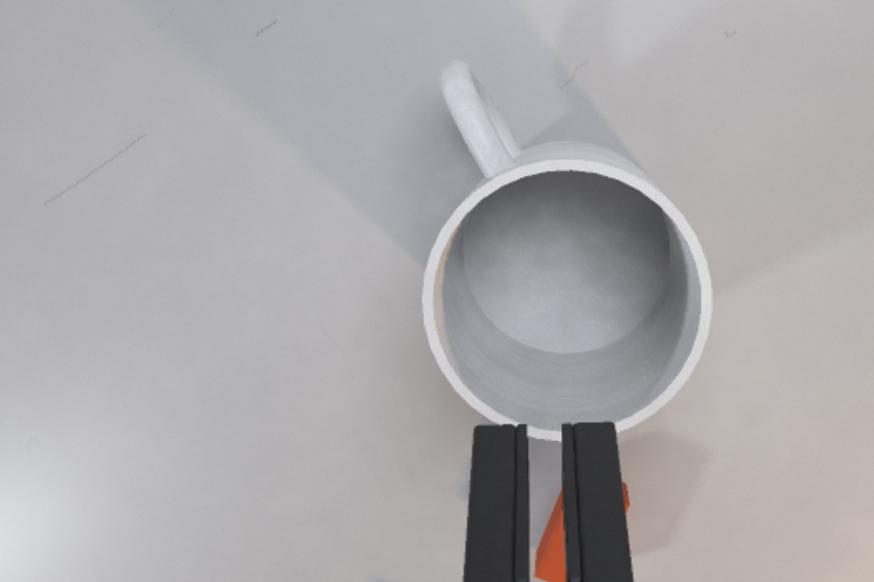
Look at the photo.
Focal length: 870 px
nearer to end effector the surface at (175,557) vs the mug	The mug
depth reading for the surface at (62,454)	34 cm
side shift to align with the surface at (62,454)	19 cm to the left
